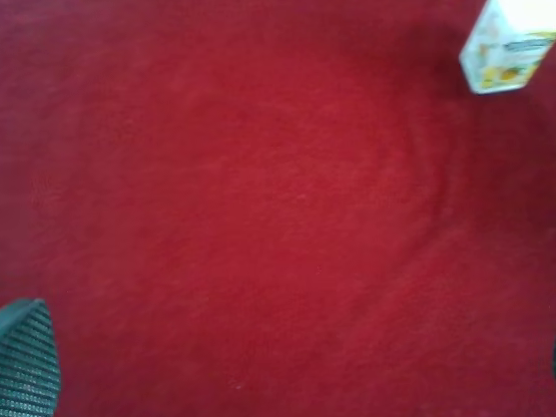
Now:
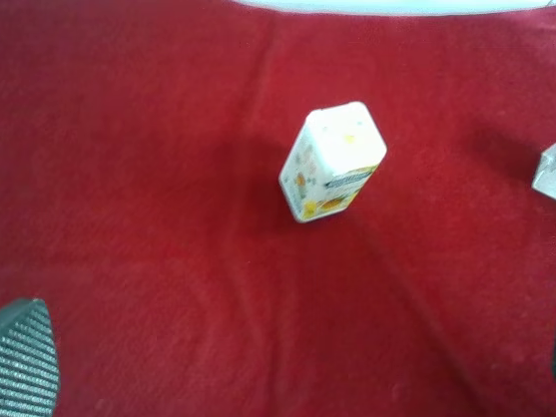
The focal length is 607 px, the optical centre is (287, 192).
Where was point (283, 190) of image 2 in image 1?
[464, 66]
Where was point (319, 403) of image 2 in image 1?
[479, 230]
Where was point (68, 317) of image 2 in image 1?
[283, 136]
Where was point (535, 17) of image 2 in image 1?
out of view
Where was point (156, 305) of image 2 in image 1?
[348, 138]
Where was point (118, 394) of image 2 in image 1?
[315, 193]
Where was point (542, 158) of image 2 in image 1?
out of view
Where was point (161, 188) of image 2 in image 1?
[359, 56]
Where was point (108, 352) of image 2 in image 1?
[310, 164]
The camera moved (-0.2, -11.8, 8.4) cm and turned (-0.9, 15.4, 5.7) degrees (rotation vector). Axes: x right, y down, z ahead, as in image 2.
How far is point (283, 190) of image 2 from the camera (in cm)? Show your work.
Match in image 1: (464, 66)
Lens distortion: small
Without the rotation = (464, 66) rotated by (0.9, -15.4, -5.7) degrees = (283, 52)
Disparity in y = 52 - 190 = -138 px
Pixels from centre = 52 - 192 = -140 px
Depth = (focal length * move down - pixels from centre * move ahead) / disparity = (607 * (-11.8) - (-140) * 8.4) / (-138) = (-7162.6 - (-1176)) / (-138) = -5986.6 / (-138) = 43.4 cm
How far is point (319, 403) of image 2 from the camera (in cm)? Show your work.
Match in image 1: (479, 230)
Lens distortion: small
Without the rotation = (479, 230) rotated by (0.9, -15.4, -5.7) degrees = (312, 208)
Disparity in y = 208 - 403 = -195 px
Pixels from centre = 208 - 192 = 16 px
Depth = (focal length * move down - pixels from centre * move ahead) / disparity = (607 * (-11.8) - 16 * 8.4) / (-195) = (-7162.6 - 134.4) / (-195) = -7297 / (-195) = 37.4 cm
